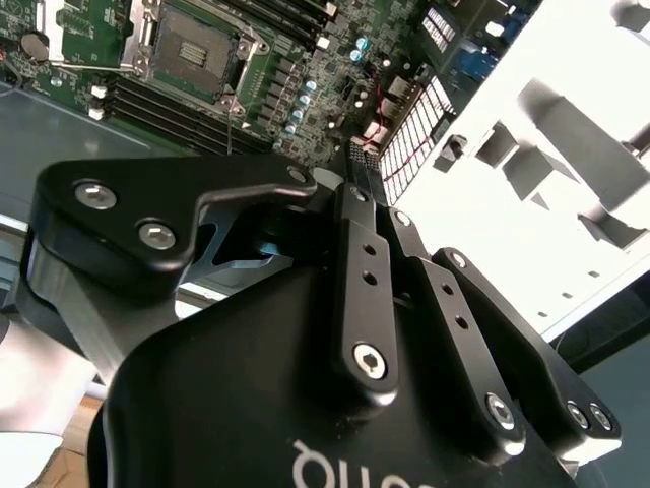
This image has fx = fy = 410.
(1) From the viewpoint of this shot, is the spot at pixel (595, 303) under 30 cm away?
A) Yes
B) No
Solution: B
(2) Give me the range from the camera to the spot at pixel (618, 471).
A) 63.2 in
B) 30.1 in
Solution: A
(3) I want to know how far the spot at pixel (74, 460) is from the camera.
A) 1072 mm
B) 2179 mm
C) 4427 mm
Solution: A
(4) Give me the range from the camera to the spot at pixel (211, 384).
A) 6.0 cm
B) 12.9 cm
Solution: A
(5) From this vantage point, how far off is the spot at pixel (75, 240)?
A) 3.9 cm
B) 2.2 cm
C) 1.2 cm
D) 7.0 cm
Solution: D
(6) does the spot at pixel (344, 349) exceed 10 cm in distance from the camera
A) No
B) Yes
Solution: A
